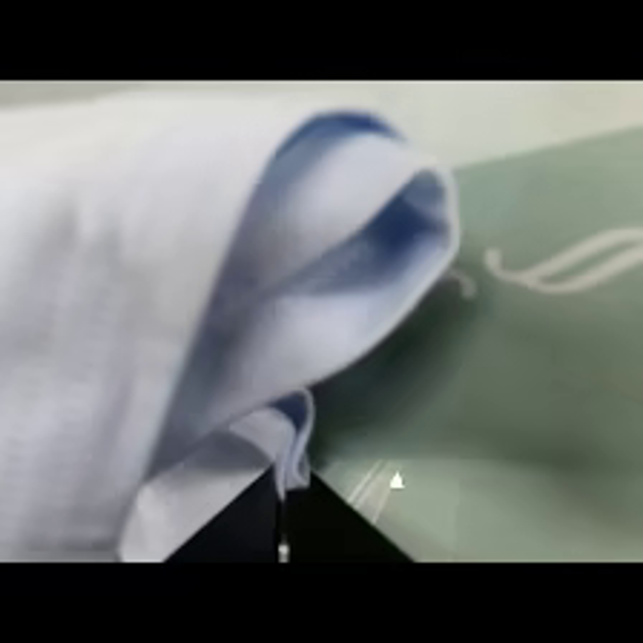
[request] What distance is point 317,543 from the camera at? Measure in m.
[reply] 0.141
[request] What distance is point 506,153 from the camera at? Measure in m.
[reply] 0.121
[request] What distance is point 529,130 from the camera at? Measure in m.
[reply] 0.117
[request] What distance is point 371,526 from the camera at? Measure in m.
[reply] 0.149
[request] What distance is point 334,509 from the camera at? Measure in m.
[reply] 0.159
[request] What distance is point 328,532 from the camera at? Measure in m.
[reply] 0.145
